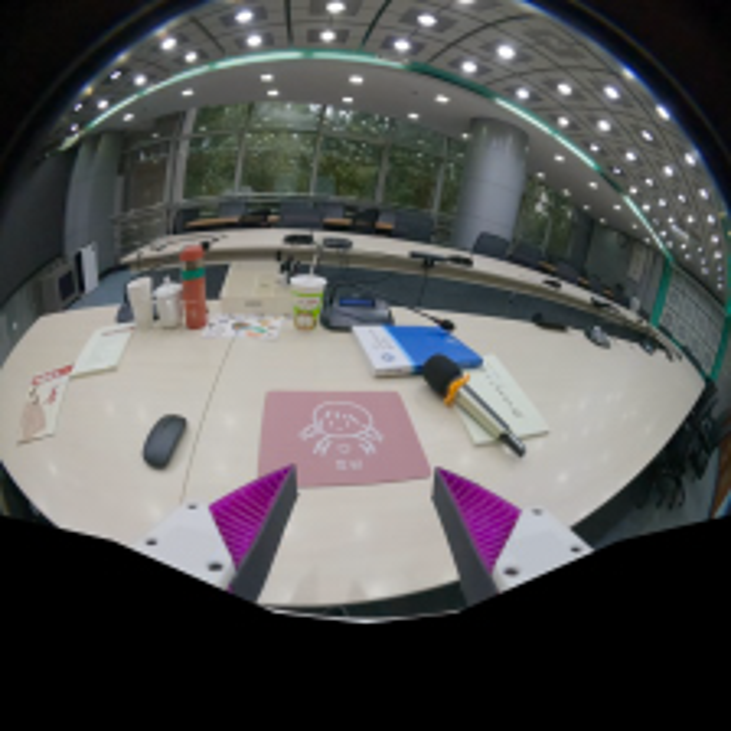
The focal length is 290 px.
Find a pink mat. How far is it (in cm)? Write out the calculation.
Location: (344, 435)
Edges: (262, 440), (416, 440)
Apparent size = 416 - 262 = 154 px
Real size ~ 25.2 cm
Distance = focal length * real size / apparent size = 290 * 25.2 / 154 = 47.5 cm
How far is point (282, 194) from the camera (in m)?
4.451
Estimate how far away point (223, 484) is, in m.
0.337
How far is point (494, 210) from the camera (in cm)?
346.7
